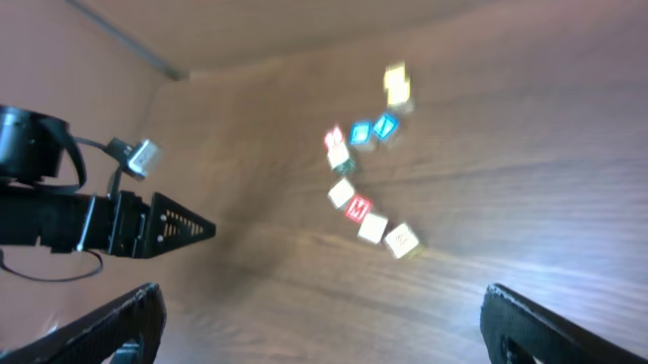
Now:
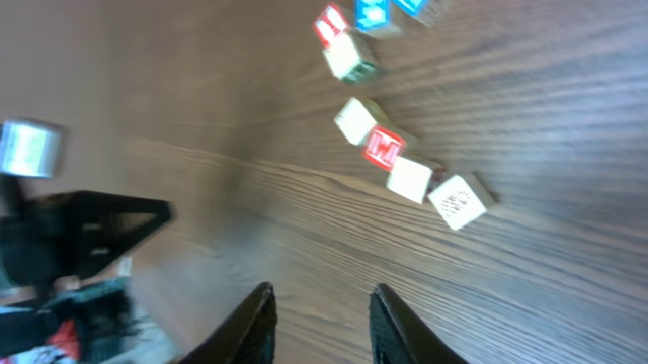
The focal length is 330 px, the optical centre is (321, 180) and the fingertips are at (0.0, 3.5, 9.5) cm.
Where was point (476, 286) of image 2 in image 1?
[410, 306]
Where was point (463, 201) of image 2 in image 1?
[405, 238]
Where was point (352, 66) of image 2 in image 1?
[343, 162]
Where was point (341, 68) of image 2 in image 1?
[335, 163]
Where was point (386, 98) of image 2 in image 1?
[360, 185]
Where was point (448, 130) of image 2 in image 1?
[397, 205]
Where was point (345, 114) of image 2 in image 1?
[335, 188]
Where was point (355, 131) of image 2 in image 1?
[341, 199]
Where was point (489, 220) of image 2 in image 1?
[421, 259]
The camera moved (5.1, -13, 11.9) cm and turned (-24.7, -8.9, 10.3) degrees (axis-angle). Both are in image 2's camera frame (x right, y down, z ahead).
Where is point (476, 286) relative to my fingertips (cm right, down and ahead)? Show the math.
Match in image 1: (410, 306)
Lens distortion: small
With the camera's turn undone = (410, 306) rotated by (24.7, 8.9, -10.3) degrees = (470, 139)
Parallax in y = 139 - 286 = -147 px
Pixels from centre = 139 - 180 = -41 px
Depth = (focal length * move down - pixels from centre * move ahead) / parallax = (330 * (-13) - (-41) * 11.9) / (-147) = (-4290 - (-487.9)) / (-147) = -3802.1 / (-147) = 25.9 cm
Right of the camera: about 12.3 cm
Down from the camera: about 8.4 cm
From the fingertips = (right, down, depth) - fingertips = (12.3, 8.4, 25.9) - (0.0, 3.5, 9.5) = (12.3, 4.9, 16.4) cm
Between the fingers? no
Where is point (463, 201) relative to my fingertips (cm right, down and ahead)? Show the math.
Match in image 1: (405, 238)
Lens distortion: small
With the camera's turn undone = (405, 238) rotated by (24.7, 8.9, -10.3) degrees = (463, 70)
Parallax in y = 70 - 201 = -131 px
Pixels from centre = 70 - 180 = -110 px
Depth = (focal length * move down - pixels from centre * move ahead) / parallax = (330 * (-13) - (-110) * 11.9) / (-131) = (-4290 - (-1309)) / (-131) = -2981 / (-131) = 22.8 cm
Right of the camera = (x - centre x) * depth / focal length = (463 - 321) * 22.8 / 330 = 9.8 cm
Down from the camera = (y - centre y) * depth / focal length = (201 - 180) * 22.8 / 330 = 1.5 cm
From the fingertips = (right, down, depth) - fingertips = (9.8, 1.5, 22.8) - (0.0, 3.5, 9.5) = (9.8, -2.0, 13.3) cm
Between the fingers? no
